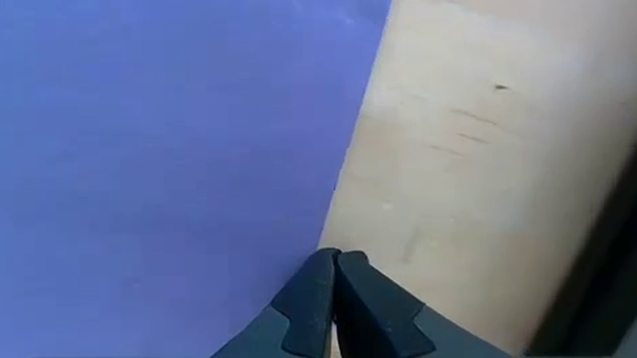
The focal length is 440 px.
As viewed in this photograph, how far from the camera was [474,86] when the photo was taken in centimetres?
9.9

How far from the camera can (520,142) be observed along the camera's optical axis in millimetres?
103

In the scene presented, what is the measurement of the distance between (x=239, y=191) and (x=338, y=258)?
1.10 inches

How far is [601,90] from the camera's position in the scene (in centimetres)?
10.2

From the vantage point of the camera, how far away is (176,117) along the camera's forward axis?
0.10 meters

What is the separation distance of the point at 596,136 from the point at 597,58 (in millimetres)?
18

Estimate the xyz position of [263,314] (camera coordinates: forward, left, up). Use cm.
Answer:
(7.0, 0.9, -2.2)

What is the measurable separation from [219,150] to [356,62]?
0.04 metres

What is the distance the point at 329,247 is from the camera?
0.346 ft

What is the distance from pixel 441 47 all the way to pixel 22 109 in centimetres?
9.1

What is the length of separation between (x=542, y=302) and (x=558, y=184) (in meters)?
0.03

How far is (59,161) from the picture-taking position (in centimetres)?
9.5

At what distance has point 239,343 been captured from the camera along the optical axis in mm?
60

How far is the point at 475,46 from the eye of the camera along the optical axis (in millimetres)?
96

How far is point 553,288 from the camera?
0.12 meters

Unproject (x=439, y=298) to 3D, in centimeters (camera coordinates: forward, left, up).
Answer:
(11.5, -3.1, -3.1)

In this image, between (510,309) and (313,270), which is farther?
(510,309)

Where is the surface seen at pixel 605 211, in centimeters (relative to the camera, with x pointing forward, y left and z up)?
(11.3, -7.2, -0.8)
